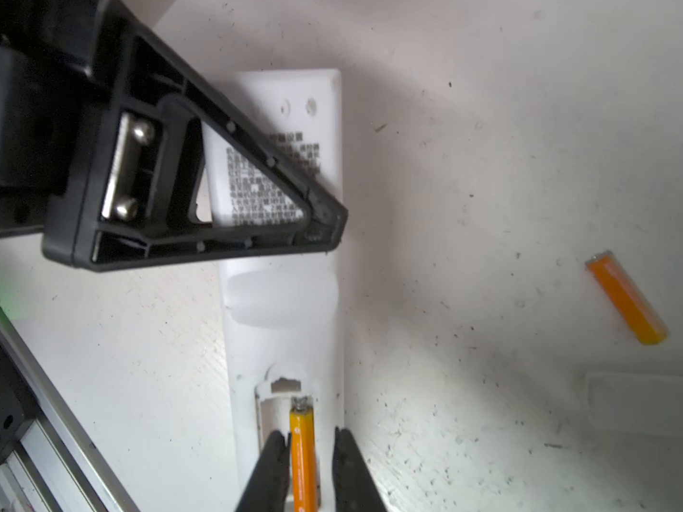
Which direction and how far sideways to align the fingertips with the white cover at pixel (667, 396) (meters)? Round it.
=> About 0.17m right.
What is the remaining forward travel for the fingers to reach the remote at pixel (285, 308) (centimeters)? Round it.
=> Looks like 4cm.
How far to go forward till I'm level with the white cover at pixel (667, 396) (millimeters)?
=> About 45mm along the axis.
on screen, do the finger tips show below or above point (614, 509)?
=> The finger tips appear above point (614, 509) in the picture.
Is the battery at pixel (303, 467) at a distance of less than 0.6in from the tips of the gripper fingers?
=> Nope.
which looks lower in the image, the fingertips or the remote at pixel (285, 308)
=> In the image, the fingertips appear lower than the remote at pixel (285, 308).
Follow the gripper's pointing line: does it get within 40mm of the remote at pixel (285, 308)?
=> Yep.
